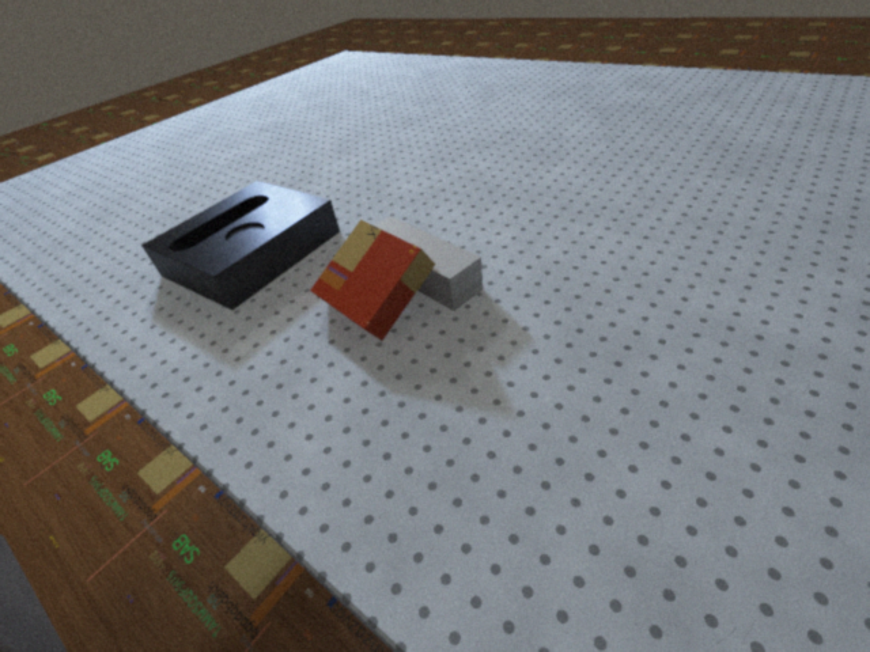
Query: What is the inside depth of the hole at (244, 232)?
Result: 0.4 centimeters
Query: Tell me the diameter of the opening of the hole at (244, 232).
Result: 4.1 centimeters
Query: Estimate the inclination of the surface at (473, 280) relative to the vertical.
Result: 0 degrees
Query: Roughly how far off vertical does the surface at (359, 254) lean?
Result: 61 degrees
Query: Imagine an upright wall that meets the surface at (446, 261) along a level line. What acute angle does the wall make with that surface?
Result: 90 degrees
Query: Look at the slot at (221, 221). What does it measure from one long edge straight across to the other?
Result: 3.4 centimeters
